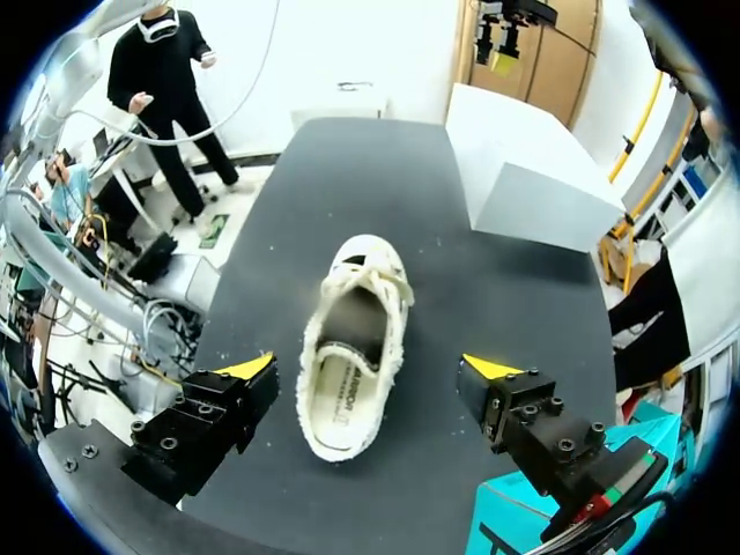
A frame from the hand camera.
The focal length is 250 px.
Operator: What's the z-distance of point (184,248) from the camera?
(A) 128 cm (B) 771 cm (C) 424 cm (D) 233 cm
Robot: A
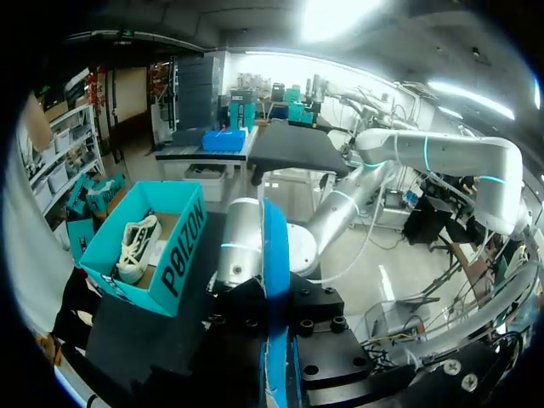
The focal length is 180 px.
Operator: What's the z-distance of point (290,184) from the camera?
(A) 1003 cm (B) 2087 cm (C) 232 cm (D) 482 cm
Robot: C
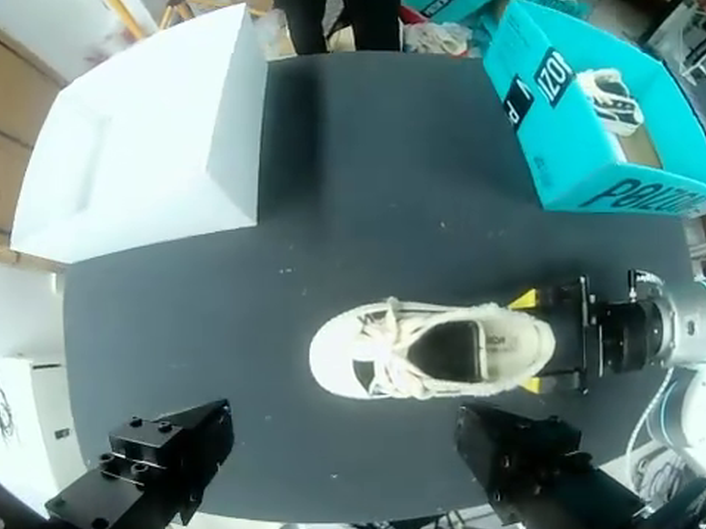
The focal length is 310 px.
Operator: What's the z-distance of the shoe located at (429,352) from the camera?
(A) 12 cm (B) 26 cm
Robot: B
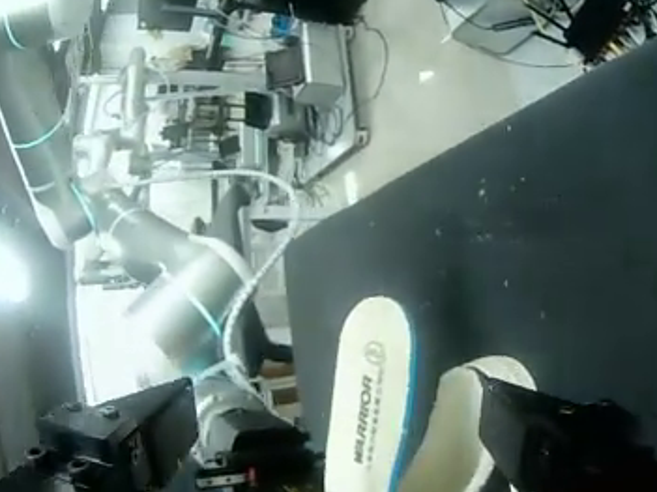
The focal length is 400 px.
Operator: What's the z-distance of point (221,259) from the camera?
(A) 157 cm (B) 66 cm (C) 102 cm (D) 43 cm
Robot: D
